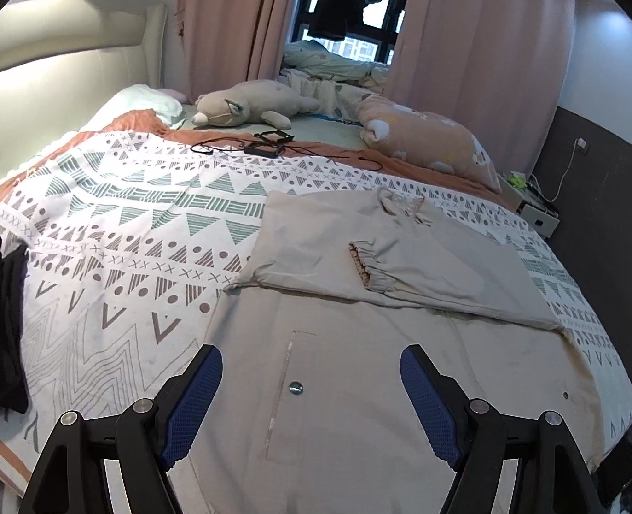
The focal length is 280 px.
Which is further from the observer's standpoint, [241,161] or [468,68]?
[468,68]

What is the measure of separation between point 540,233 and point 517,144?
2.122 feet

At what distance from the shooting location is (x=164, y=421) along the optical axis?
6.1 cm

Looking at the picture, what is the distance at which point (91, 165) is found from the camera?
0.542 metres

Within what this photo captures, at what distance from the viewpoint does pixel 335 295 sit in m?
0.402

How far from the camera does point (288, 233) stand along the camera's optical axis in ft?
1.642

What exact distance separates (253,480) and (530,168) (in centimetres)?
237.7

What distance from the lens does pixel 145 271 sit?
368 mm

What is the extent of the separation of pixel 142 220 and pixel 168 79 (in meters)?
1.441

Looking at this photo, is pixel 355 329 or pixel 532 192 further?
pixel 532 192

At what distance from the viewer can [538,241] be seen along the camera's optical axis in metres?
0.808

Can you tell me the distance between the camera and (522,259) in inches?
26.30

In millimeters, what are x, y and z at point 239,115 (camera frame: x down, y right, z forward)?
(-595, -314, 1040)

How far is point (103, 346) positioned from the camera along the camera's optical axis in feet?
0.824

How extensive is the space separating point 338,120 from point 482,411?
5.266 feet

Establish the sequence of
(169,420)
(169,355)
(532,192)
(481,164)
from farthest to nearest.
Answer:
(532,192) → (481,164) → (169,355) → (169,420)

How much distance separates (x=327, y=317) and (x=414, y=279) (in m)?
0.193

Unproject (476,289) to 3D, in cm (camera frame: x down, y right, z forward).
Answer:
(5.9, 30.8, 47.5)

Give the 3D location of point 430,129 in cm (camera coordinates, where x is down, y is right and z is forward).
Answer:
(-55.1, 49.3, 105.2)

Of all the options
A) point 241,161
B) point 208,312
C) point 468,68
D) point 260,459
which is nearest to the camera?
point 260,459

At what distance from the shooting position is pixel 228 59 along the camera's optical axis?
4.204 ft

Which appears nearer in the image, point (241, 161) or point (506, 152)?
point (241, 161)

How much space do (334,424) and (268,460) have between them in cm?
7.9
